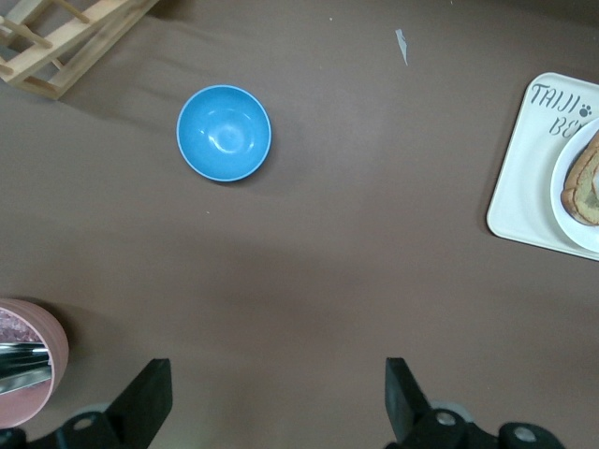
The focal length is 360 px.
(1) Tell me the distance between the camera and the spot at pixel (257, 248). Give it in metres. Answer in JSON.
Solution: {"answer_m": 0.596}
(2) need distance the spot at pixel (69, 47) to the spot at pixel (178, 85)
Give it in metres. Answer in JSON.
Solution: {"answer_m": 0.145}
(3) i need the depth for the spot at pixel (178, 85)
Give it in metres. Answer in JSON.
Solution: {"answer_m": 0.554}
